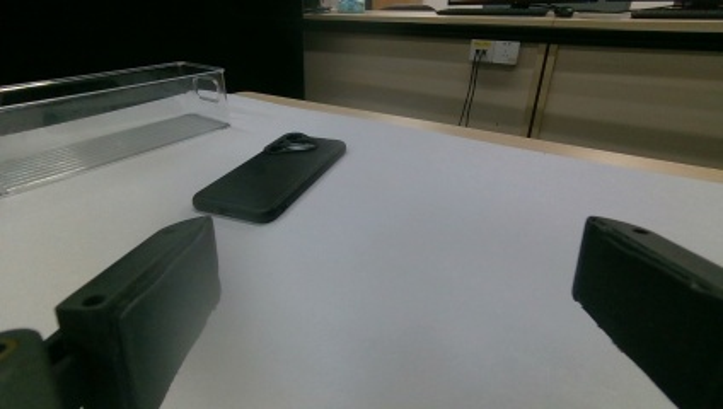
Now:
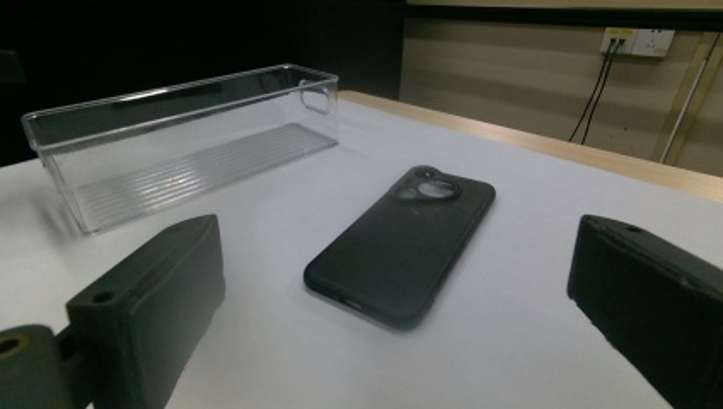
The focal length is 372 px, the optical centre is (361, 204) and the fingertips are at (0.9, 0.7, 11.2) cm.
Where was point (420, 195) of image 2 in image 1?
[287, 149]
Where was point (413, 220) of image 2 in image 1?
[279, 163]
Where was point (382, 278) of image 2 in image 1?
[251, 195]
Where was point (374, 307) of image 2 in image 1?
[241, 210]
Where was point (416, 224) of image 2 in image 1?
[282, 164]
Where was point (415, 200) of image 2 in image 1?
[283, 152]
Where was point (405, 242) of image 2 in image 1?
[271, 175]
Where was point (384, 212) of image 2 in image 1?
[259, 160]
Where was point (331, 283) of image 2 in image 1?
[213, 202]
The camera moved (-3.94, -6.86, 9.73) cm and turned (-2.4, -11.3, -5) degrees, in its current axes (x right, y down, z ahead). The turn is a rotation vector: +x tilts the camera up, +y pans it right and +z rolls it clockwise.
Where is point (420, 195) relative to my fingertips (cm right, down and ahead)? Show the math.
Same point in image 1: (287, 149)
Lens distortion: small
With the camera's turn undone = (287, 149) rotated by (2.4, 11.3, 5) degrees = (367, 131)
Shift in y = 131 − 195 = -64 px
Pixels from centre = 131 − 204 = -73 px
Depth = (focal length × move down − pixels from centre × move ahead) ÷ shift = (372 × (-6.86) − (-73) × 9.73) ÷ (-64) = (-2551.92 − (-710.29)) ÷ (-64) = -1841.63 ÷ (-64) = 28.8 cm
Right of the camera = (x − centre x) × depth ÷ focal length = (420 − 361) × 28.8 ÷ 372 = 4.6 cm
Down from the camera = (y − centre y) × depth ÷ focal length = (195 − 204) × 28.8 ÷ 372 = -0.7 cm
Offset = (right, down, depth) − fingertips = (4.6, -0.7, 28.8) − (0.9, 0.7, 11.2) = (3.7, -1.4, 17.6) cm
Between the fingers? no
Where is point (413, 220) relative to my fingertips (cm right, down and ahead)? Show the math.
Same point in image 1: (279, 163)
Lens distortion: small
With the camera's turn undone = (279, 163) rotated by (2.4, 11.3, 5) degrees = (358, 144)
Shift in y = 144 − 220 = -76 px
Pixels from centre = 144 − 204 = -60 px
Depth = (focal length × move down − pixels from centre × move ahead) ÷ shift = (372 × (-6.86) − (-60) × 9.73) ÷ (-76) = (-2551.92 − (-583.8)) ÷ (-76) = -1968.12 ÷ (-76) = 25.9 cm
Right of the camera = (x − centre x) × depth ÷ focal length = (413 − 361) × 25.9 ÷ 372 = 3.6 cm
Down from the camera = (y − centre y) × depth ÷ focal length = (220 − 204) × 25.9 ÷ 372 = 1.1 cm
Offset = (right, down, depth) − fingertips = (3.6, 1.1, 25.9) − (0.9, 0.7, 11.2) = (2.7, 0.4, 14.7) cm
Between the fingers? no
